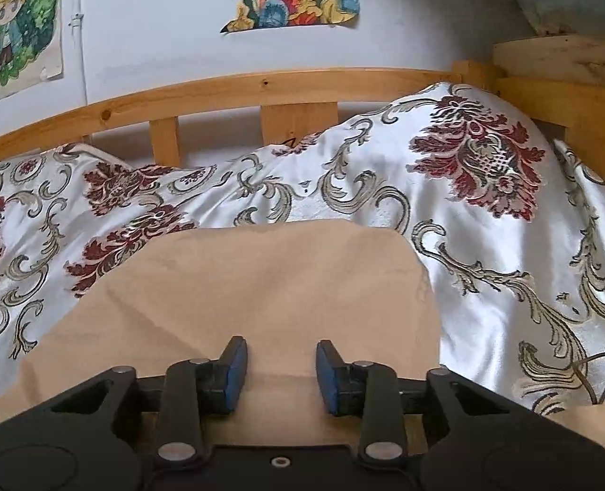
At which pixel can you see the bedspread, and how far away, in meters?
(490, 223), 0.259 meters

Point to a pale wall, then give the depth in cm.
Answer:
[164,15], 50.2 cm

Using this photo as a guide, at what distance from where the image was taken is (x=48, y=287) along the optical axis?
12.02 inches

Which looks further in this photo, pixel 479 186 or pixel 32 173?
pixel 32 173

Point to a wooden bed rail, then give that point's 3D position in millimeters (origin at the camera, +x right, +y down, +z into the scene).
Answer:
(230, 91), at (-107, -236, 498)

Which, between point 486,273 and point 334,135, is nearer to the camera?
point 486,273

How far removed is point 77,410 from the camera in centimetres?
6.4

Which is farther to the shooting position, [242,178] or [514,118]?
[242,178]

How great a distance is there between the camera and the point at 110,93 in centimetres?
55.6

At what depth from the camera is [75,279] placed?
318 mm

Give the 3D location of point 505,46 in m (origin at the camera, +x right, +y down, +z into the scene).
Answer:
(0.328, -0.322, 0.435)

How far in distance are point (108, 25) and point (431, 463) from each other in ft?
2.456

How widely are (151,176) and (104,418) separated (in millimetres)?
510

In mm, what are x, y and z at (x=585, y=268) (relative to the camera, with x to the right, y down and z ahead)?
(226, 14, 214)

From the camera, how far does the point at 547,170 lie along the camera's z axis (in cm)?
29.4

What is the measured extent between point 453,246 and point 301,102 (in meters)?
0.352

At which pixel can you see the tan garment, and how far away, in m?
(268, 284), 0.149 m

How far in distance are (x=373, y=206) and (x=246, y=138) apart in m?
0.316

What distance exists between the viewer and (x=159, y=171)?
0.517 metres

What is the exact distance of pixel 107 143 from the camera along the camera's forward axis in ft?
1.791

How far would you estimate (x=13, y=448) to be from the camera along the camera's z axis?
3.9 cm
